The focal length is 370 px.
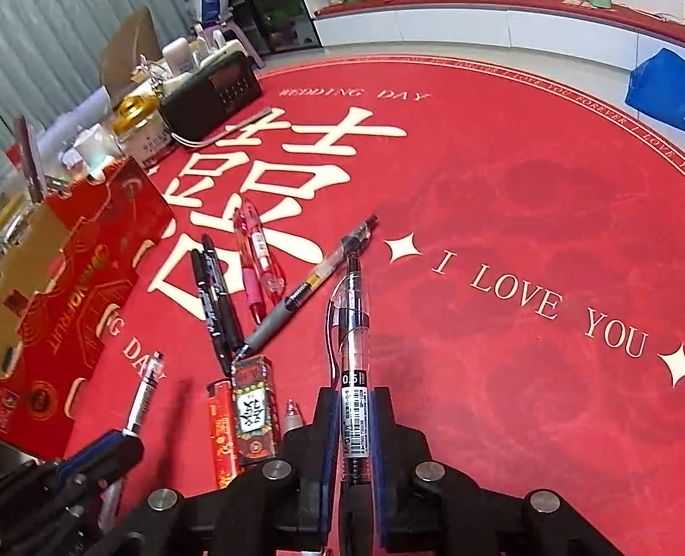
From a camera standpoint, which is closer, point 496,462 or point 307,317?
point 496,462

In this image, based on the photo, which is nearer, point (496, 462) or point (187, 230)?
point (496, 462)

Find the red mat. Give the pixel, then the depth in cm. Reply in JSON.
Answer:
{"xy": [562, 230], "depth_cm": 21.7}

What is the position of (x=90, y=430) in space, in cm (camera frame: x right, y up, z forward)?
(-21.2, -12.2, 23.6)

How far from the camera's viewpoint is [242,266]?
27.7cm

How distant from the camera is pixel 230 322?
0.244 meters

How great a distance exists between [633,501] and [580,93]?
39.8 cm

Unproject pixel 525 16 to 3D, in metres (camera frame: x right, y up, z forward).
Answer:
(0.716, 1.078, 1.083)

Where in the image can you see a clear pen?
[353,349]

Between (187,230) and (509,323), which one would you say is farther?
(187,230)

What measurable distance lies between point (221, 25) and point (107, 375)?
2.459m

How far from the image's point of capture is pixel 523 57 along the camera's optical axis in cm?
123.5

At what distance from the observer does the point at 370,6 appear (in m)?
1.474

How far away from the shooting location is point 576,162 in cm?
25.1

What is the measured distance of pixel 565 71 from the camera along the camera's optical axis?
1.143 metres

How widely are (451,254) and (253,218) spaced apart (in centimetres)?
16.7

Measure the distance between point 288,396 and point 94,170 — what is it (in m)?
0.546

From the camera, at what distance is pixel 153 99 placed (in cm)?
47.1

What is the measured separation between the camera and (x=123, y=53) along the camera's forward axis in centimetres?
138.0
